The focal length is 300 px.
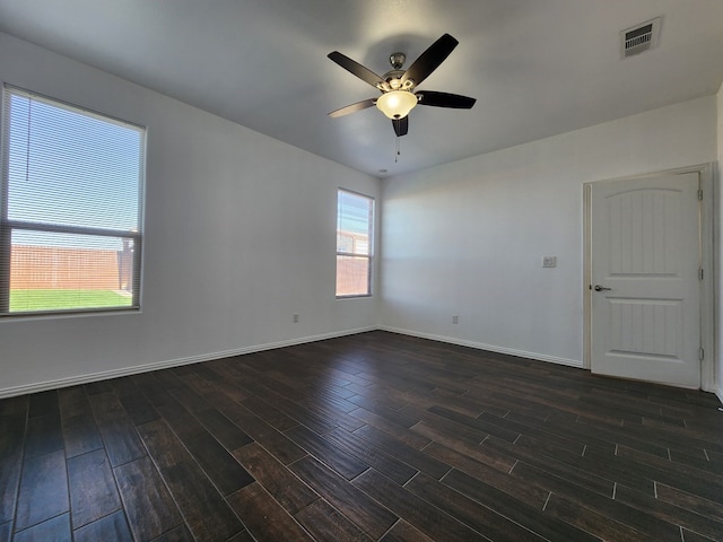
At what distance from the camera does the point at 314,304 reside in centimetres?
448

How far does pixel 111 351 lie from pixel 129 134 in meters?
2.07

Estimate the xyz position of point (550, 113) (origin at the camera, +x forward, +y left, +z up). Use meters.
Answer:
(3.13, -1.97, 1.64)

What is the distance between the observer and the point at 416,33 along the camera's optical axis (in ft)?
6.88

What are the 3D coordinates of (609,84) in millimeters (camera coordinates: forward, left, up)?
(2627, -2170, 1636)

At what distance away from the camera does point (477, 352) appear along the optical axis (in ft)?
13.1

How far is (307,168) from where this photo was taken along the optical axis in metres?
4.35

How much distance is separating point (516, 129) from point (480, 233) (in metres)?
1.36

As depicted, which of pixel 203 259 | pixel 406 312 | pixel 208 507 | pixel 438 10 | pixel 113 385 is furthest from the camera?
pixel 406 312

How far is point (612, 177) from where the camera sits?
3.28m

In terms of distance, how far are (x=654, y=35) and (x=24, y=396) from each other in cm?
536

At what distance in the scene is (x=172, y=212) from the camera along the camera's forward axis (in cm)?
312

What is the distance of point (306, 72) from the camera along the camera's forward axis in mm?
2557

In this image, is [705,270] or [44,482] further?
[705,270]

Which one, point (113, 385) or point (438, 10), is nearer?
point (438, 10)

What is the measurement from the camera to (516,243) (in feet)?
12.9

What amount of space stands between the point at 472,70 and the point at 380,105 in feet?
2.78

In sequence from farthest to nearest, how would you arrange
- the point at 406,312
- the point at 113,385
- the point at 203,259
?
the point at 406,312 → the point at 203,259 → the point at 113,385

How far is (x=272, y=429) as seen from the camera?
1978 mm

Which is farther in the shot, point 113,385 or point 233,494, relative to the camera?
point 113,385

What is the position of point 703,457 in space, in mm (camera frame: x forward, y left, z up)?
(1754, -1997, -1092)

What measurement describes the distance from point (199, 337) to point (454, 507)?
2.99 metres

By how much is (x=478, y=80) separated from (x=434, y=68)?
801mm
